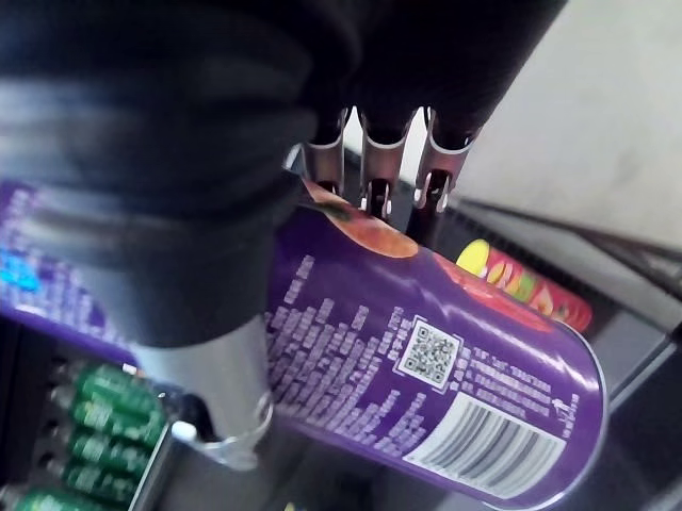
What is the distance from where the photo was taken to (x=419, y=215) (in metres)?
0.142

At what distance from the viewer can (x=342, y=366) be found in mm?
87

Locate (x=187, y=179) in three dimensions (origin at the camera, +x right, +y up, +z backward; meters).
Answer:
(-0.021, 0.013, -0.045)

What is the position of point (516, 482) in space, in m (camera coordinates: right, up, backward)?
(0.057, -0.067, -0.099)

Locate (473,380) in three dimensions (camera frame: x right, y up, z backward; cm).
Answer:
(4.1, -3.3, -9.3)

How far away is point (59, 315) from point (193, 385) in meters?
0.046

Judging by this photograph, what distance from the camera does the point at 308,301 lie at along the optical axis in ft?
0.282

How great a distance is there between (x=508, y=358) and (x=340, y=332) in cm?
5.4

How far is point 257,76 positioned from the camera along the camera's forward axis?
0.044 meters

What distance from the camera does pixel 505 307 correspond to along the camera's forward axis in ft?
0.356

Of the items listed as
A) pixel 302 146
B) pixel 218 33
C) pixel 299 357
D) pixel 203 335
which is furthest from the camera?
pixel 302 146

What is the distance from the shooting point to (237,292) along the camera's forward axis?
61 mm

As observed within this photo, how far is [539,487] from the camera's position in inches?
3.90

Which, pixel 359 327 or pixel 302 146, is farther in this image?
pixel 302 146

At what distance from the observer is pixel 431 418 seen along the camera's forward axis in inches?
3.60

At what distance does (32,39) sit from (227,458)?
0.084 metres

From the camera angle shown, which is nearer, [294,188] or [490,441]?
[294,188]

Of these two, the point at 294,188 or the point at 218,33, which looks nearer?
the point at 218,33

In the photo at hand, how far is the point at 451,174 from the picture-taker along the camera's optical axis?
0.400 feet

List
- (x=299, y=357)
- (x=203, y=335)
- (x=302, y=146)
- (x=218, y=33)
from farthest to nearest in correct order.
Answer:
1. (x=302, y=146)
2. (x=299, y=357)
3. (x=203, y=335)
4. (x=218, y=33)

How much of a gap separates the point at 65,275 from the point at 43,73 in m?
0.058

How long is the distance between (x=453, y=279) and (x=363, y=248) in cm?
3.3

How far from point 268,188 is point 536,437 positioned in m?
0.105
